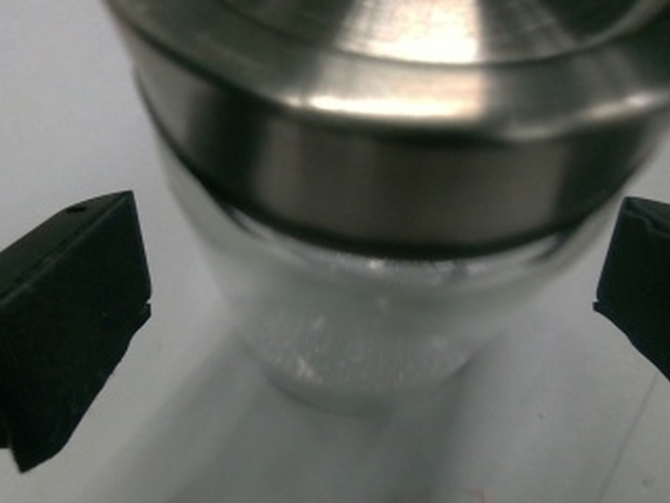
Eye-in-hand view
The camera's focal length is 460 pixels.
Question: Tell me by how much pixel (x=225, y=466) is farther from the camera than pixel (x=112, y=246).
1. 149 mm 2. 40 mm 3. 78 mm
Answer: 2

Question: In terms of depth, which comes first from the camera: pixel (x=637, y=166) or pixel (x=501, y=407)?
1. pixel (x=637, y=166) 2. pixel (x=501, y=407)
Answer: 2

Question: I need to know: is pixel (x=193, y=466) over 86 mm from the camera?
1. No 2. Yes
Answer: 2

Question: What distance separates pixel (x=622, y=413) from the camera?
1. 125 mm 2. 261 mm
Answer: 1

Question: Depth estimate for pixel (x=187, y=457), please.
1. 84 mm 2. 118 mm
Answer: 2

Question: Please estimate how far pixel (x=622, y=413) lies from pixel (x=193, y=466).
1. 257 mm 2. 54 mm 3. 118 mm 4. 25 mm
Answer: 3

